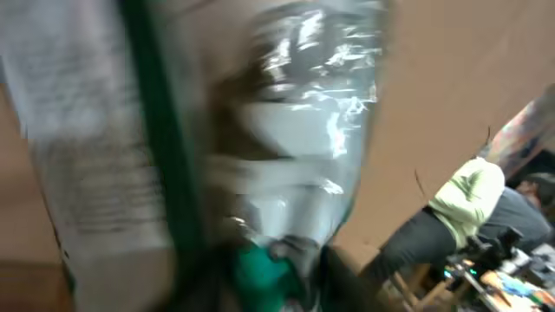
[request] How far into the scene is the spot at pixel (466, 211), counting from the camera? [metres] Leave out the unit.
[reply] 1.113
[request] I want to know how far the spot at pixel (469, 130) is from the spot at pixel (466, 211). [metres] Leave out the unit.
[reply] 0.951
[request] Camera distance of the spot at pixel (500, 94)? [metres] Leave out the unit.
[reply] 0.333
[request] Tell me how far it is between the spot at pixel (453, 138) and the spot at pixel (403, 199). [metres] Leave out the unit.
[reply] 0.107
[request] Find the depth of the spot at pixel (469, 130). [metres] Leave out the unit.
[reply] 0.356
